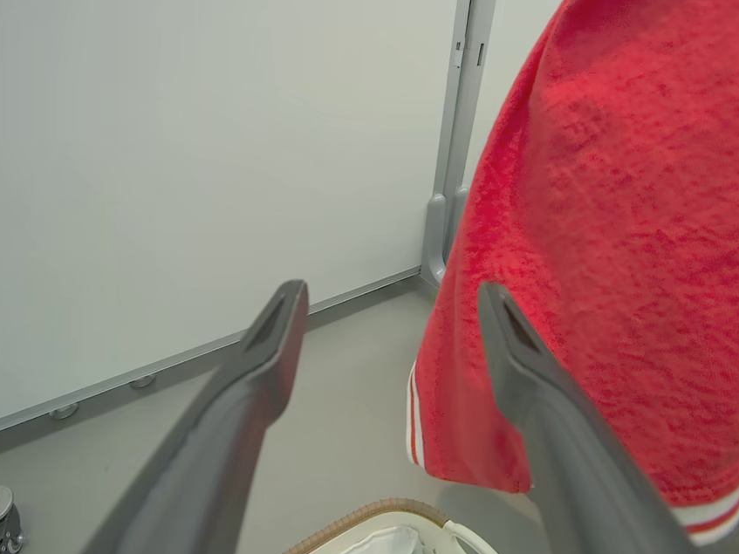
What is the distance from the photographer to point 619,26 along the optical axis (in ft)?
0.417

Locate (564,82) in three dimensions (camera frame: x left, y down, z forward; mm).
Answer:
(-66, -66, 138)

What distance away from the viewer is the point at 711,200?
4.51 inches

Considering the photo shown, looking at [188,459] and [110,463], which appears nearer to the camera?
[188,459]

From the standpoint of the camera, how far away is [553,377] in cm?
7.6

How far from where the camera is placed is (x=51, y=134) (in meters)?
0.436

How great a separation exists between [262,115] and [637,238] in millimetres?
518

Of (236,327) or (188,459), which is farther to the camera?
(236,327)

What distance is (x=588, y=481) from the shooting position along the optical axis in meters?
0.060

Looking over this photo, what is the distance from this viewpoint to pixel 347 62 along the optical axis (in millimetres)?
581

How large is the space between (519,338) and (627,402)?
0.079 meters

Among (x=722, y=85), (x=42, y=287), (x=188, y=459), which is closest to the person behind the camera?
(x=188, y=459)

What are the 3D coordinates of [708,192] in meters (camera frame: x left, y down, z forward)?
(-0.097, -0.024, 0.115)

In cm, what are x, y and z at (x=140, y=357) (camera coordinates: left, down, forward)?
(33.4, 11.7, 63.0)

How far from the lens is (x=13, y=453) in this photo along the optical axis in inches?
23.53

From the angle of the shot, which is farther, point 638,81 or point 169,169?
point 169,169

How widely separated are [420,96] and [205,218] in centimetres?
38.7

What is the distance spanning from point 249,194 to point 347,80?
0.694 ft

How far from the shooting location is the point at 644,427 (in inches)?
5.32

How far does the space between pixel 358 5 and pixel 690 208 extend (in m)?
0.557

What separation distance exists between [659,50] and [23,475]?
795 millimetres

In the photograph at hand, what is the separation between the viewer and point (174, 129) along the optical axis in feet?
1.643

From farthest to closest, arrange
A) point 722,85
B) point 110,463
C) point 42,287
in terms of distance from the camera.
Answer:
point 110,463, point 42,287, point 722,85
